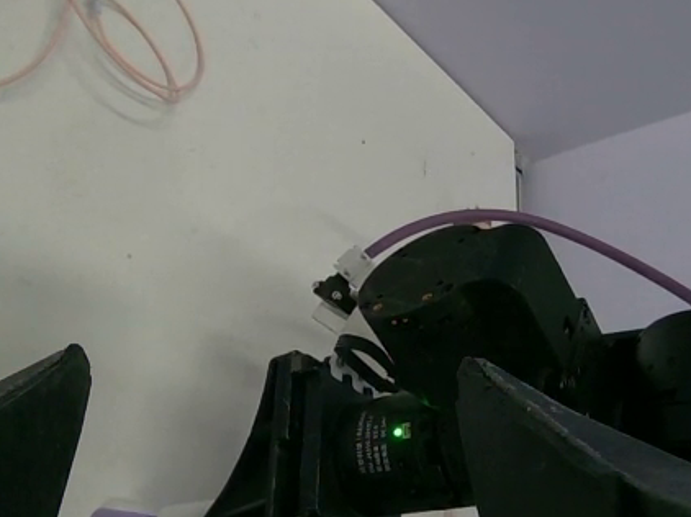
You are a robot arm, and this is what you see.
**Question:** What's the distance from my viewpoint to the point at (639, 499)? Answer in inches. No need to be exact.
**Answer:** ~3 inches

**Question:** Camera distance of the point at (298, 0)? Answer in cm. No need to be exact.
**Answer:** ~65 centimeters

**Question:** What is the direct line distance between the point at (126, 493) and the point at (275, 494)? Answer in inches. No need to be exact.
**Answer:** ~6 inches

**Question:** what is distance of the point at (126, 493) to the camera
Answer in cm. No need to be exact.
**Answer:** ~40 centimeters

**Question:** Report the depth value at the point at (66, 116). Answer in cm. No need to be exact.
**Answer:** ~42 centimeters

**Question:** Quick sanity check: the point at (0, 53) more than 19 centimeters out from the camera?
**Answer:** yes

